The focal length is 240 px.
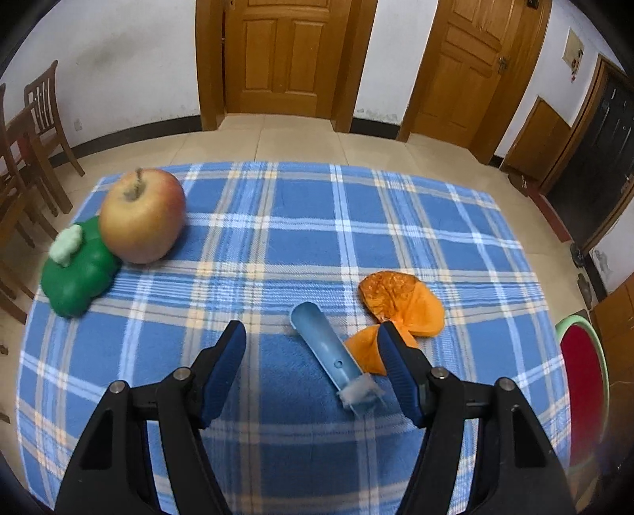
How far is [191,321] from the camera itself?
139 mm

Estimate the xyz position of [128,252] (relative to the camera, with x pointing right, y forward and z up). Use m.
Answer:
(-0.125, 0.129, 0.006)

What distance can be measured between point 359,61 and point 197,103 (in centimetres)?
102.3

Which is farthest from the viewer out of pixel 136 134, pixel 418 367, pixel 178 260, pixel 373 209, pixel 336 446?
pixel 136 134

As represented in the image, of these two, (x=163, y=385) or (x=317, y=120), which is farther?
(x=317, y=120)

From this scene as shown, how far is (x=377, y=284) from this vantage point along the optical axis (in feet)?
0.489

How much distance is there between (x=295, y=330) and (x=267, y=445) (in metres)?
0.073

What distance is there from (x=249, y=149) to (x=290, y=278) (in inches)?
50.97

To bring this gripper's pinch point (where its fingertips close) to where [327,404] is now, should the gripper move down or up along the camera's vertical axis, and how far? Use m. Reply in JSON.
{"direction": "down", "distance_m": 0.046}

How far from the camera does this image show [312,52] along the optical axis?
1138 mm

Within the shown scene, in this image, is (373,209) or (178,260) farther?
(373,209)

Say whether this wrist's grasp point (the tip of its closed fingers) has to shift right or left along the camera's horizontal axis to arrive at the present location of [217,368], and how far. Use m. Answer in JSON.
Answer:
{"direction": "left", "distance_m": 0.036}

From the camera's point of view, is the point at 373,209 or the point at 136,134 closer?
the point at 373,209

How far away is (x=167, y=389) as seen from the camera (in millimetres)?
61

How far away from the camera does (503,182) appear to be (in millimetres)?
1544

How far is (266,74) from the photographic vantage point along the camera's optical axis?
127.4cm

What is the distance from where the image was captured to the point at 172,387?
63 millimetres

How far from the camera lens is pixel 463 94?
52.06 inches

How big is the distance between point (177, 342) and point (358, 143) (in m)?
1.559

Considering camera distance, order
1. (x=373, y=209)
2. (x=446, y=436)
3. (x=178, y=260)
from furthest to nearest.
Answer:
(x=373, y=209), (x=178, y=260), (x=446, y=436)

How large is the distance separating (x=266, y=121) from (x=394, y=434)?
1769 millimetres

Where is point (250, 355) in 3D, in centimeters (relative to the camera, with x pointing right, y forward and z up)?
(-3.8, 13.3, -5.5)

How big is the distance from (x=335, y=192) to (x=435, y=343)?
0.518 feet

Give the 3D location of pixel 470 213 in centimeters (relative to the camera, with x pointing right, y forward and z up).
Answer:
(18.6, 24.3, 5.7)

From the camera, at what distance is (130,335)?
0.124m

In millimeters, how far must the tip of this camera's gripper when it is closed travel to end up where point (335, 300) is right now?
35

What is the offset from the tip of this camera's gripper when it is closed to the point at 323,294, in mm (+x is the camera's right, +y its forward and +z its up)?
(6, 32, 13)
